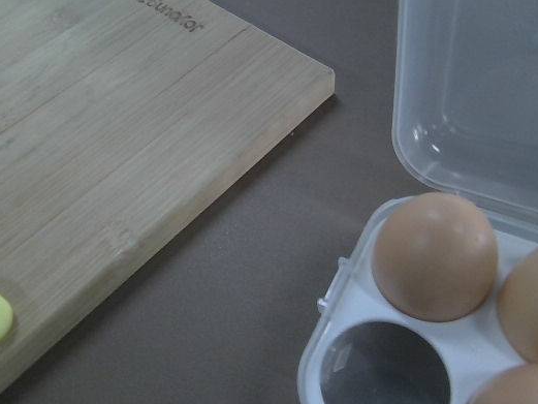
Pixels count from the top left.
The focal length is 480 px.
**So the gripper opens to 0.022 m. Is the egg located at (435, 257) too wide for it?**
Yes.

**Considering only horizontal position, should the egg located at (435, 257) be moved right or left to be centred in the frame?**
Left.

